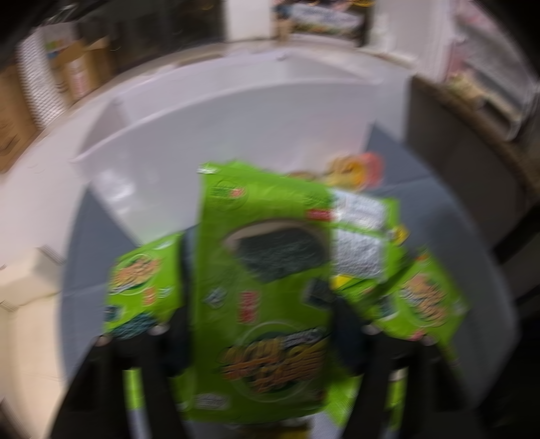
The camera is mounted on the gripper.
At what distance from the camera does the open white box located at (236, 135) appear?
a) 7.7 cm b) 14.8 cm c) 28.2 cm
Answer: b
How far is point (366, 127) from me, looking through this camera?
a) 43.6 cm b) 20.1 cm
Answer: b
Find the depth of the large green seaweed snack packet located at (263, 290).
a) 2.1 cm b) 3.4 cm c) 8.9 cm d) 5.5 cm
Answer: c
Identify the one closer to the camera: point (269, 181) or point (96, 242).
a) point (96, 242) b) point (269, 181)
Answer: b
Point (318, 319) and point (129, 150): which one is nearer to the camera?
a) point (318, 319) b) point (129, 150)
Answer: a
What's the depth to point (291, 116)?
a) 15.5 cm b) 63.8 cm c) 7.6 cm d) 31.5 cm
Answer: a
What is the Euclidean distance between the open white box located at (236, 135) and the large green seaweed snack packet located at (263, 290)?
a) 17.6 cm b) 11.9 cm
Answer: b
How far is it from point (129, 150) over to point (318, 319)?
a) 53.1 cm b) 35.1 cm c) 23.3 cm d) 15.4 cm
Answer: d
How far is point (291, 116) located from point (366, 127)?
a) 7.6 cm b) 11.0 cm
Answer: b
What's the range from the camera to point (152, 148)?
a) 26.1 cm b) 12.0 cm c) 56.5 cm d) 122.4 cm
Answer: b
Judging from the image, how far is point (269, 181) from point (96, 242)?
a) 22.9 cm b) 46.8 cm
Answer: a
